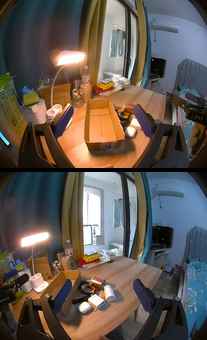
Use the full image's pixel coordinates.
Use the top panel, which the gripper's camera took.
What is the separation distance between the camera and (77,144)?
21.9 centimetres

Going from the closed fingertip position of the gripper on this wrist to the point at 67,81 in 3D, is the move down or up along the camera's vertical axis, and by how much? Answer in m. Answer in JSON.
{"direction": "up", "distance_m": 0.044}

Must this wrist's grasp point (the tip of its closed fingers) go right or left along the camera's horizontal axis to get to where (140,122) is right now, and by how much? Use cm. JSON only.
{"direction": "right", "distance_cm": 4.5}

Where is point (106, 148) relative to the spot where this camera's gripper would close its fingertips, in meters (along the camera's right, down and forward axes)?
(0.011, 0.184, 0.071)

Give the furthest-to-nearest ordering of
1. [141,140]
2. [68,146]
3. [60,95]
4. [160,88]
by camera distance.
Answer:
[160,88], [60,95], [141,140], [68,146]

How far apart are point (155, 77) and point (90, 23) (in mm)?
1487

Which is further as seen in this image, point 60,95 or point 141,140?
point 60,95

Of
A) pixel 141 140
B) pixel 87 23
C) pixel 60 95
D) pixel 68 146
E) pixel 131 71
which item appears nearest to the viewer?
pixel 68 146

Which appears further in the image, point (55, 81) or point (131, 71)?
point (131, 71)

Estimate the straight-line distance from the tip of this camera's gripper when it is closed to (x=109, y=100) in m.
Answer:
0.306

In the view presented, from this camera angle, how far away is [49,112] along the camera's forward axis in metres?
0.270

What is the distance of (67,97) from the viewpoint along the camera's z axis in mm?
377

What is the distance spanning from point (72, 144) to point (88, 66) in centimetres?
50.7

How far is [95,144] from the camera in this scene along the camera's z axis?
184mm

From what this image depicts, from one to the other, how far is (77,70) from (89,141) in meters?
0.442

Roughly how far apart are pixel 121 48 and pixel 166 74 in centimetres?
145.6

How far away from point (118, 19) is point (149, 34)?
81.3 cm

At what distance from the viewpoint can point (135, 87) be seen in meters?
0.788

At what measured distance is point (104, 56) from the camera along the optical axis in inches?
100.91

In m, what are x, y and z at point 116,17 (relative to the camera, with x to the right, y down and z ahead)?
(0.297, -1.483, 1.305)

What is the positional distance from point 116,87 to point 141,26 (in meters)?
1.234

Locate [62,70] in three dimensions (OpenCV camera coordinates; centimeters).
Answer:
(-23.8, -7.9, 41.8)

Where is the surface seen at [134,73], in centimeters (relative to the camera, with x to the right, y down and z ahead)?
(55.2, -16.6, 129.8)

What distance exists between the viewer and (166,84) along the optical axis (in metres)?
1.721

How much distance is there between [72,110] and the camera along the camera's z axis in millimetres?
103

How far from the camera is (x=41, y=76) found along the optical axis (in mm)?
327
